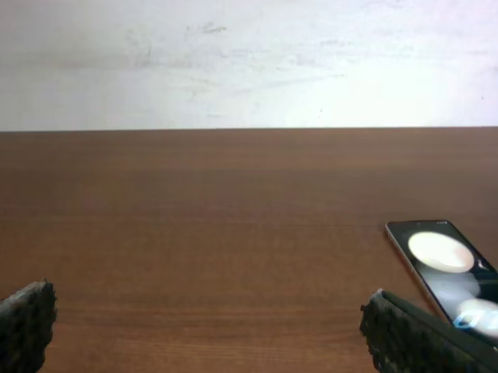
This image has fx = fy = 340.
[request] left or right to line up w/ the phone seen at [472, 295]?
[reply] It's right for the phone seen at [472, 295].
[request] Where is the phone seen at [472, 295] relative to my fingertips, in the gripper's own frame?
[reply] It's 21.9 centimetres to the right, 13.7 centimetres down and 14.5 centimetres forward.
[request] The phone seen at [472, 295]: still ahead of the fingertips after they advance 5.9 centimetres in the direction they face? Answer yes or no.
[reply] Yes.
